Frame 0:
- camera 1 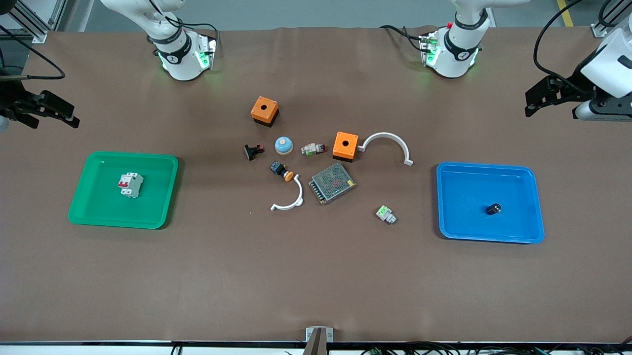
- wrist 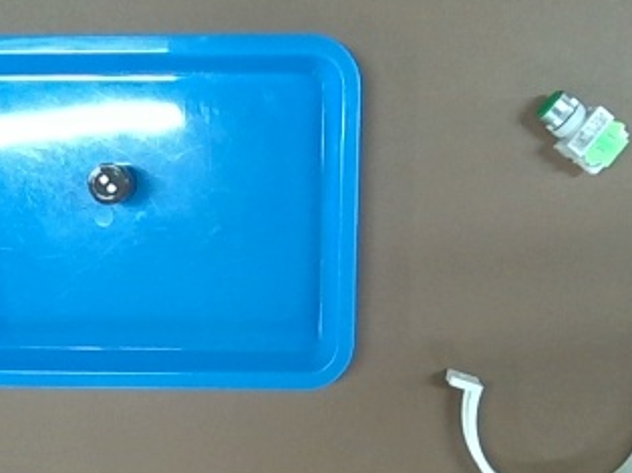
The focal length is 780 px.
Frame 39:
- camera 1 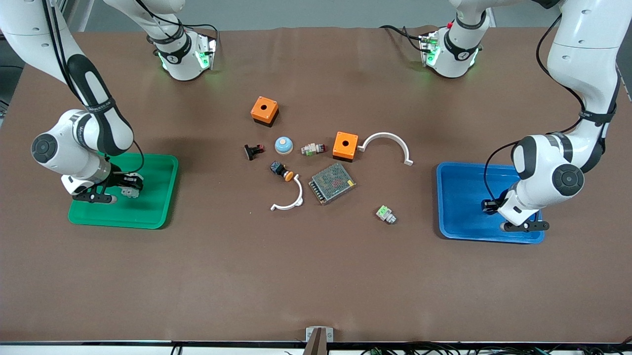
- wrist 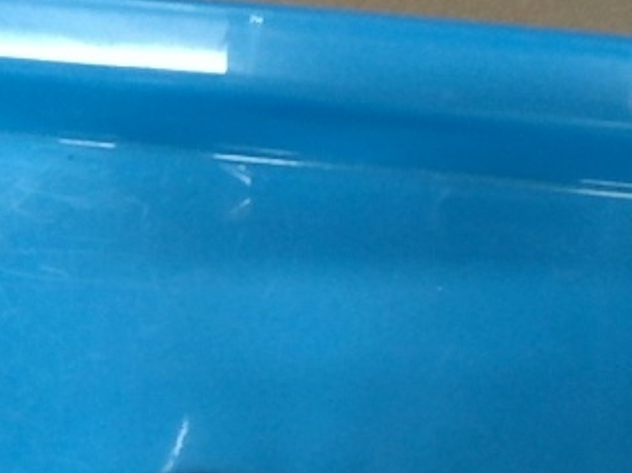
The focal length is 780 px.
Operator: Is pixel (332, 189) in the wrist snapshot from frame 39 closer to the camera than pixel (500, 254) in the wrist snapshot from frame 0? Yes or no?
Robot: Yes.
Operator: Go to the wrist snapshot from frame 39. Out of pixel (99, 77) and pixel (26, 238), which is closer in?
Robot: Pixel (99, 77).
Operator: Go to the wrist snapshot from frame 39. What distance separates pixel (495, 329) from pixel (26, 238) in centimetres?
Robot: 9.7 centimetres.
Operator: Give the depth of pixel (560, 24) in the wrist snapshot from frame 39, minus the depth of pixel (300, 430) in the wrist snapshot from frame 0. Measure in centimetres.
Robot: -47.3 centimetres.
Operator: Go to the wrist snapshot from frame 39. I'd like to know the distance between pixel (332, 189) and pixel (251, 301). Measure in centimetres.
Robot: 2.8 centimetres.
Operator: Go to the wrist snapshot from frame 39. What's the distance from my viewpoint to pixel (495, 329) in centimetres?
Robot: 16.1 centimetres.
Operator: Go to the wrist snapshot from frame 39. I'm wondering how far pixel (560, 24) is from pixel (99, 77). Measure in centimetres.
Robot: 8.6 centimetres.
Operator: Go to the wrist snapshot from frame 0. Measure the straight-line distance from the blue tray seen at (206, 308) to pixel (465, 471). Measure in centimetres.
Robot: 25.2 centimetres.
